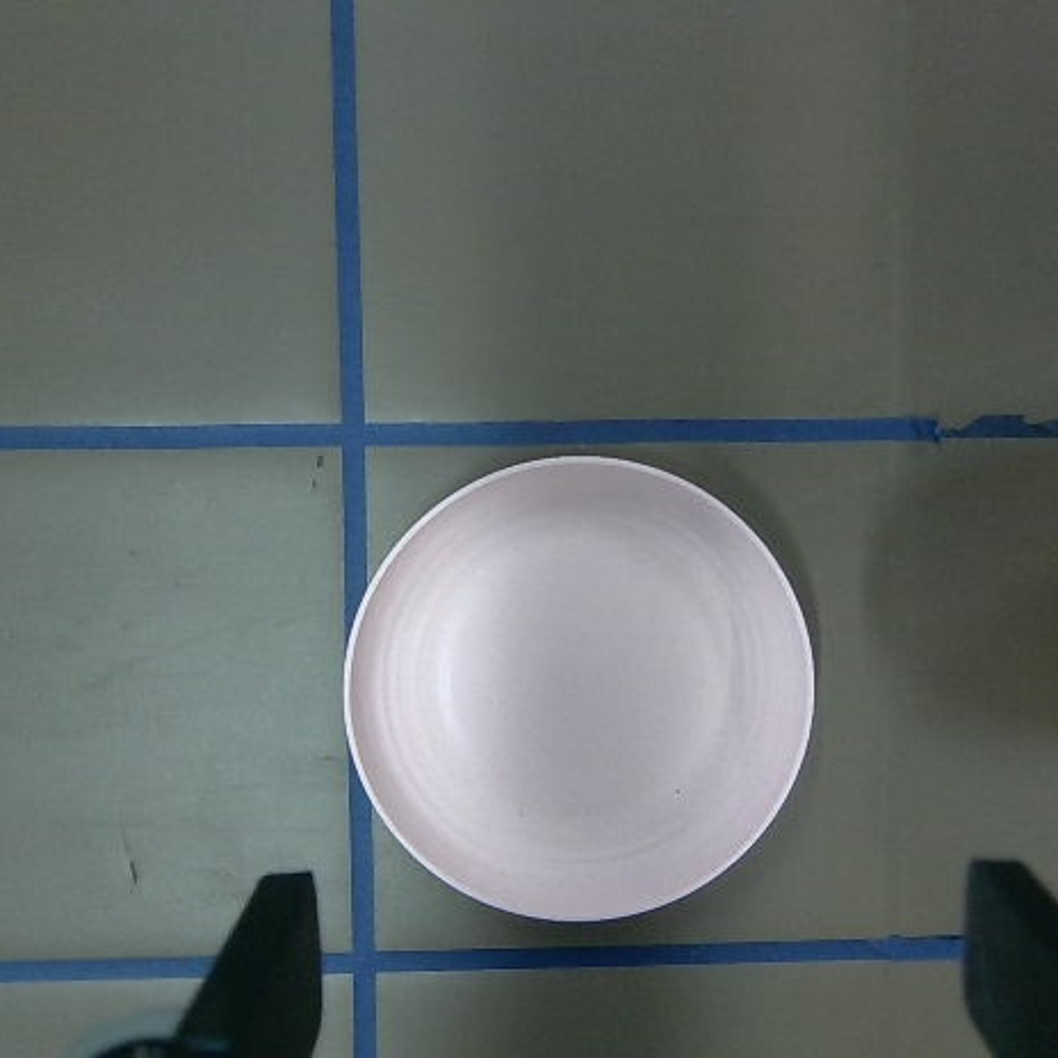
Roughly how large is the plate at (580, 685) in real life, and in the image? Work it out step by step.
Physical span: about 20.0 cm
Edge pixels: (345, 689), (812, 689)
Apparent span = 812 - 345 = 467 px
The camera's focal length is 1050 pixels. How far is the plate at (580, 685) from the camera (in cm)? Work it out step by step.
Depth = focal length * physical span / apparent span = 1050 * 20.0 / 467 = 45.0 cm
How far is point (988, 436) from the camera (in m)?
0.472
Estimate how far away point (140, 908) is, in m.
0.478
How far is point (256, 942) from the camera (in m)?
0.127
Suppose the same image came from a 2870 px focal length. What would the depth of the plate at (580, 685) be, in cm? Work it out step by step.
Depth = focal length * physical span / apparent span = 2870 * 20.0 / 467 = 122.9 cm
